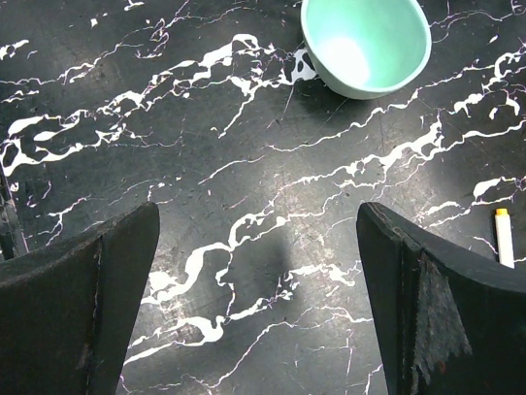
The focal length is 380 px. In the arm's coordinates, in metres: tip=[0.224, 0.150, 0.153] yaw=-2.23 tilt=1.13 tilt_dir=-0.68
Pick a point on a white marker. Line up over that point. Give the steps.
White marker: at (502, 219)
Going straight down, the gripper lands at: (252, 233)
Gap right in the image ≈ 0.193 m
Gap up in the image ≈ 0.010 m
Image right, in the arm's axes = (cos(yaw), sin(yaw)) = (cos(-2.23), sin(-2.23)) = (-0.612, -0.790)
Image up, in the arm's axes = (-sin(yaw), cos(yaw)) = (0.790, -0.612)
Move = gap right · image right + gap up · image up = 0.193 · (-0.612, -0.790) + 0.010 · (0.790, -0.612) = (-0.110, -0.159) m
Goal = tip + move = (0.224, 0.150) + (-0.110, -0.159) = (0.114, -0.009) m
Distance to move = √((-0.110)² + (-0.159)²) = 0.193 m
Lined up to begin with (within 0.02 m)? 0.193 ≥ 0.02, so no
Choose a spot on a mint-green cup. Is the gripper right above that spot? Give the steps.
Mint-green cup: at (366, 28)
Going straight down, the gripper lands at: (252, 233)
Gap right in the image ≈ 0.086 m
Gap up in the image ≈ 0.157 m
Image right, in the arm's axes = (cos(yaw), sin(yaw)) = (cos(-2.23), sin(-2.23)) = (-0.612, -0.790)
Image up, in the arm's axes = (-sin(yaw), cos(yaw)) = (0.790, -0.612)
Move = gap right · image right + gap up · image up = 0.086 · (-0.612, -0.790) + 0.157 · (0.790, -0.612) = (0.071, -0.164) m
Goal = tip + move = (0.224, 0.150) + (0.071, -0.164) = (0.295, -0.014) m
Distance to move = √(0.071² + (-0.164)²) = 0.179 m
Lined up (within 0.02 m)? 0.179 ≥ 0.02, so no
